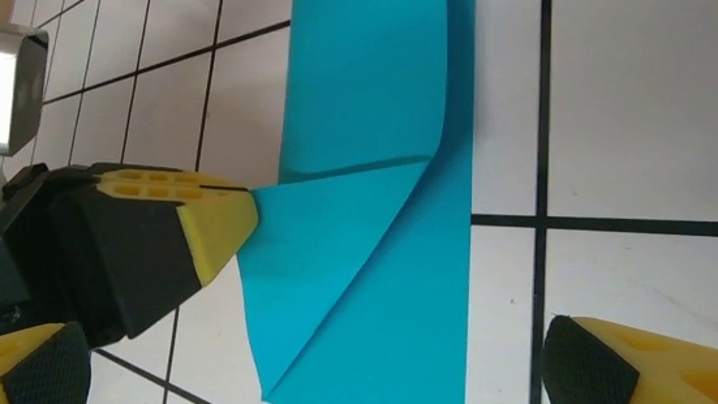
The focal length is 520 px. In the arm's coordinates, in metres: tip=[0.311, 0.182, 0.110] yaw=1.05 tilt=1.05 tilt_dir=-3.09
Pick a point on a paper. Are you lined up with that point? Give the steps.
Paper: at (355, 258)
Going straight down, the gripper lands at: (530, 344)
Gap right in the image ≈ -0.060 m
Gap up in the image ≈ 0.034 m
Image right, in the arm's axes = (cos(yaw), sin(yaw)) = (cos(1.05), sin(1.05)) = (0.498, 0.867)
Image up, in the arm's axes = (-sin(yaw), cos(yaw)) = (-0.867, 0.498)
Move = gap right × image right + gap up × image up = -0.060 × (0.498, 0.867) + 0.034 × (-0.867, 0.498) = (-0.059, -0.035) m
Target = tip + move = (0.311, 0.182) + (-0.059, -0.035) = (0.252, 0.147) m
Distance to move = √((-0.059)² + (-0.035)²) = 0.069 m
Lined up (within 0.02 m)? 0.069 ≥ 0.02, so no
